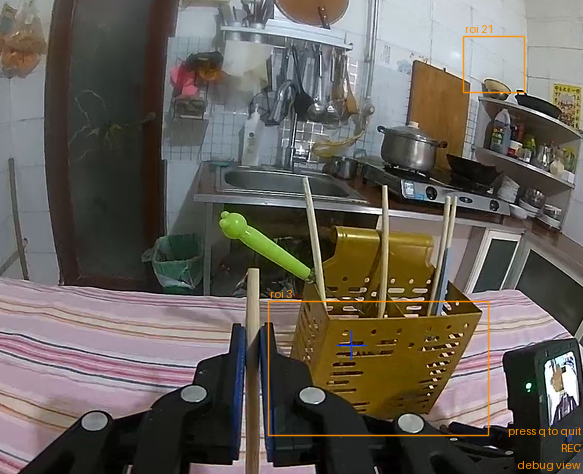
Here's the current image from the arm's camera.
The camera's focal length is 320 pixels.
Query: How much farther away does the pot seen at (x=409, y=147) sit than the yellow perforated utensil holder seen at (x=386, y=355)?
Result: Approximately 95.3 cm.
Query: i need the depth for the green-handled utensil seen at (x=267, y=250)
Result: Approximately 23.2 cm.
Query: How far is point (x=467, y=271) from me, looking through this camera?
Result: Approximately 131.0 cm.
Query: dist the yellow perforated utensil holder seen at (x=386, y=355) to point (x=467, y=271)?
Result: Approximately 131.5 cm.
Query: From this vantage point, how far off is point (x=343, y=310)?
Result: Approximately 29.5 cm.
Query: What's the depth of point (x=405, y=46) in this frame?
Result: Approximately 138.6 cm.
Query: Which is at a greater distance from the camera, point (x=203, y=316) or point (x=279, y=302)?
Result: Point (x=279, y=302).
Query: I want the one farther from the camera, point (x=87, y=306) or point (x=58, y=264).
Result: Point (x=58, y=264).
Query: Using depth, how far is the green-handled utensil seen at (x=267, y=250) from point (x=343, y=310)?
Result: Approximately 11.0 cm.
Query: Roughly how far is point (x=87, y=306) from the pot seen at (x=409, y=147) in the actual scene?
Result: Approximately 120.7 cm.
